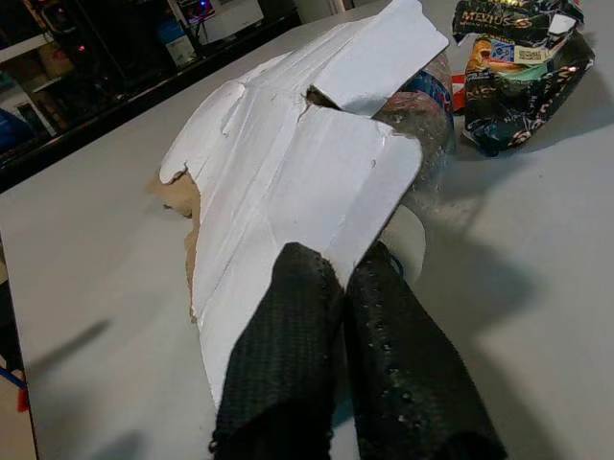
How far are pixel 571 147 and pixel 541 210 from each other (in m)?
0.047

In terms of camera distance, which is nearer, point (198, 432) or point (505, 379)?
point (505, 379)

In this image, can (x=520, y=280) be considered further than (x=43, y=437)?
No

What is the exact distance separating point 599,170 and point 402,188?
0.377 feet

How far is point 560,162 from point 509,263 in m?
0.065

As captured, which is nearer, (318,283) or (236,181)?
(318,283)

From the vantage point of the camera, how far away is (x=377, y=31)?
141 mm

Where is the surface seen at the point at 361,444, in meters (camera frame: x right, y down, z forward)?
(0.009, 0.035, 0.061)

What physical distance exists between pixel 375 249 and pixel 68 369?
6.96 inches

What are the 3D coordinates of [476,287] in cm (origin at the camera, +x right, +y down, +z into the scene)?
(5.5, 2.0, 12.4)

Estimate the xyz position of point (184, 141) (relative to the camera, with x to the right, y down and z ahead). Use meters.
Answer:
(-0.090, -0.063, 0.291)

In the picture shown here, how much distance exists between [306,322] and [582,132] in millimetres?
173

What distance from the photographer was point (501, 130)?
0.547 feet

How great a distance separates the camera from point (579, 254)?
0.386 ft

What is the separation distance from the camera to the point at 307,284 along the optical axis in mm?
74

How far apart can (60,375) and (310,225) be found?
0.523ft

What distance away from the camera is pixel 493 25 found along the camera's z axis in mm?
208

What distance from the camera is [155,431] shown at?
5.33 inches

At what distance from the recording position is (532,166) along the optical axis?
165mm

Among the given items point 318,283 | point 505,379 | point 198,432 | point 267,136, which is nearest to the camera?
point 318,283

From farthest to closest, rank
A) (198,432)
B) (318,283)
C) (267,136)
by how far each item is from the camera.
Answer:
(267,136) → (198,432) → (318,283)

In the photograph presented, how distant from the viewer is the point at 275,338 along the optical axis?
6.1 centimetres

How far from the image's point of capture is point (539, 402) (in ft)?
0.295
